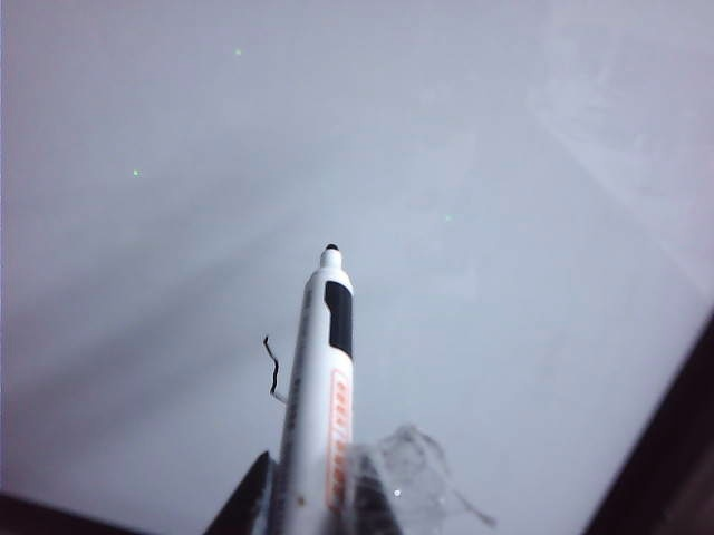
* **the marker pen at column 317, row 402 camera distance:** 11.1 cm.
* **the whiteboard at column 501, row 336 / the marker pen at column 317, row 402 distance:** 26.2 cm.
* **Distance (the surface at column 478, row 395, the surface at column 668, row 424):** 13.1 cm.
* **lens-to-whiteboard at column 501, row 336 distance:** 35.0 cm.
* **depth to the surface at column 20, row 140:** 33.2 cm.
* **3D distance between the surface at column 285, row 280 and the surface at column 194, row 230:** 7.0 cm.
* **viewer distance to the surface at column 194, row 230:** 34.7 cm.
